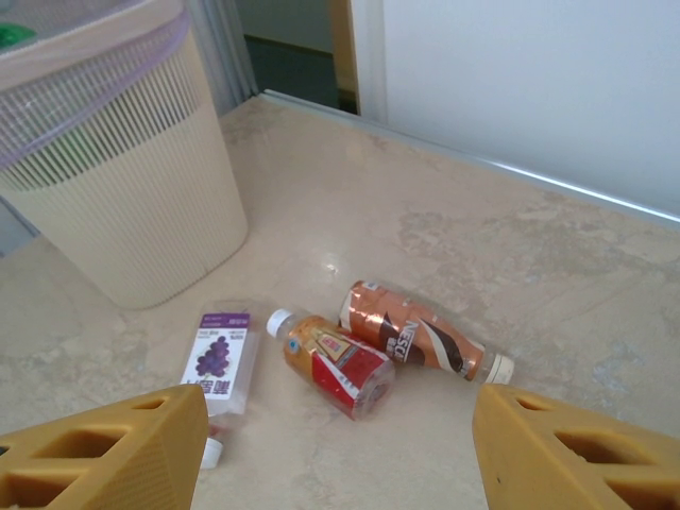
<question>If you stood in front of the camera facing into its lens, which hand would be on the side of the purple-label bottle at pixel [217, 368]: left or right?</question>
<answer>Right</answer>
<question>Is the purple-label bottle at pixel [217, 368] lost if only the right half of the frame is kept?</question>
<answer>Yes</answer>
